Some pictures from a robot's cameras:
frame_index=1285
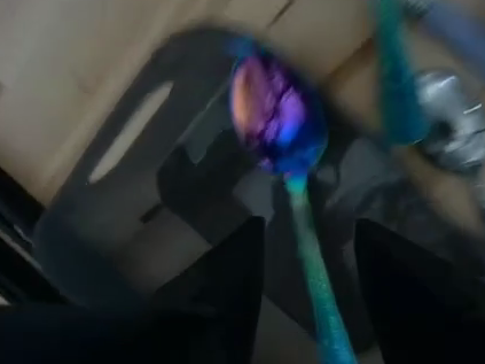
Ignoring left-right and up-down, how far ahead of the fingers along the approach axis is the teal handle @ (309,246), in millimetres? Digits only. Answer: 61
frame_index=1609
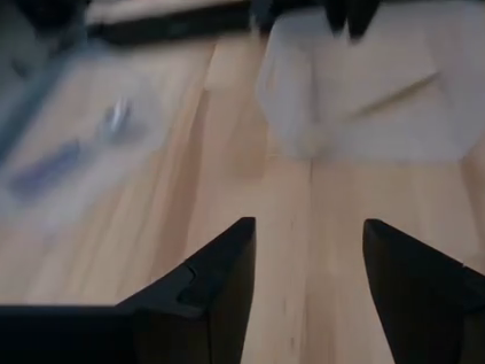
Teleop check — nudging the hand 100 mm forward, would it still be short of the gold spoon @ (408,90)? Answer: Yes
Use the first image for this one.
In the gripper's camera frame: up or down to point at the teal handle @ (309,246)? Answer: down
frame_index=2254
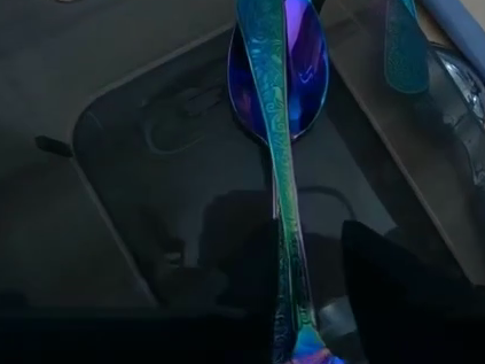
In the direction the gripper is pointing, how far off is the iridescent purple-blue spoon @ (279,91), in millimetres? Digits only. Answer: 28
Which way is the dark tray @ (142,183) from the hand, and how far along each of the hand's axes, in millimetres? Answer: left 67, up 1, forward 43
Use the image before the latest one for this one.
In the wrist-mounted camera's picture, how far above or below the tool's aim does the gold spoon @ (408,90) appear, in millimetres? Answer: up 5
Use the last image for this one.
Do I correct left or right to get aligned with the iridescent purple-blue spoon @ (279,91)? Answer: left
